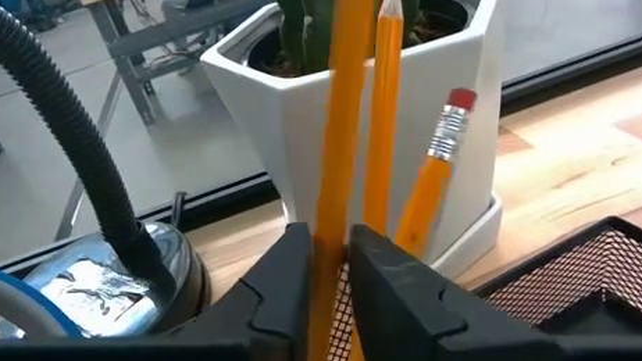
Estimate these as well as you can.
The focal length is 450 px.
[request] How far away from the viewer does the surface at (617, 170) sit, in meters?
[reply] 0.291 meters
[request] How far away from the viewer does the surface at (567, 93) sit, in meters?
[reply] 0.378 meters
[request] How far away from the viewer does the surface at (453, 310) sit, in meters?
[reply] 0.067 meters
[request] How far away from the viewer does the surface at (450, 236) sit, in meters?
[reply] 0.231 meters
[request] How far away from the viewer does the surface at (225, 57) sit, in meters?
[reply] 0.215 meters
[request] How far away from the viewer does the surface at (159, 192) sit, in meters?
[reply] 2.052 meters
